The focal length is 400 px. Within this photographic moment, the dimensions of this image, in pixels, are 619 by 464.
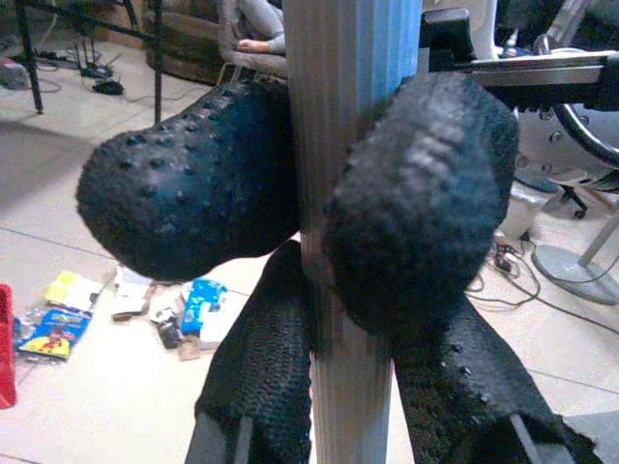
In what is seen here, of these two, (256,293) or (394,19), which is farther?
(256,293)

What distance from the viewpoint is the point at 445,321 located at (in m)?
0.07

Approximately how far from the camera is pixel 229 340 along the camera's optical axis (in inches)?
2.75

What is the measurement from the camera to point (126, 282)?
102.7 cm

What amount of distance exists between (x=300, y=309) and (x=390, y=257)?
1.02 inches

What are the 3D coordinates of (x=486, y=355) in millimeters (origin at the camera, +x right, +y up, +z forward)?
(28, -19, 60)

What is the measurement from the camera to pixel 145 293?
40.10 inches

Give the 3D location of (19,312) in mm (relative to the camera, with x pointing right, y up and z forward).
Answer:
(-690, -198, 922)

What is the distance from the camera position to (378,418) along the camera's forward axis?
10.3 centimetres

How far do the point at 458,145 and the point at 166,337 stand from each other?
97.2 centimetres

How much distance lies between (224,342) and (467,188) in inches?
2.00

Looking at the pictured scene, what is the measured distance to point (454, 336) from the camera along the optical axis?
0.06 m

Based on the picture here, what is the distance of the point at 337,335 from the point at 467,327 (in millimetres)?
29

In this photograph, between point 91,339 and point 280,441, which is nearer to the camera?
point 280,441

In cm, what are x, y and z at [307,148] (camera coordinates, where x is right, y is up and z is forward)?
(0.0, 1.4, 6.7)

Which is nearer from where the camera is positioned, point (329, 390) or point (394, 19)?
point (394, 19)

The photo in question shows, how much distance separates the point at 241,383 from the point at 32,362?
1033 mm

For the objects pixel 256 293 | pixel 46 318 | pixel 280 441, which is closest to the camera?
pixel 280 441

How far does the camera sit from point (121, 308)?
973 mm

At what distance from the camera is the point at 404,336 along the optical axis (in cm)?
7.4

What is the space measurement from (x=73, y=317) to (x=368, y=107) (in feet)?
3.41

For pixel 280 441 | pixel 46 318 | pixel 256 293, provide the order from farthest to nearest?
1. pixel 46 318
2. pixel 256 293
3. pixel 280 441

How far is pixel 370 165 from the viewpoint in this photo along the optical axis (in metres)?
0.06
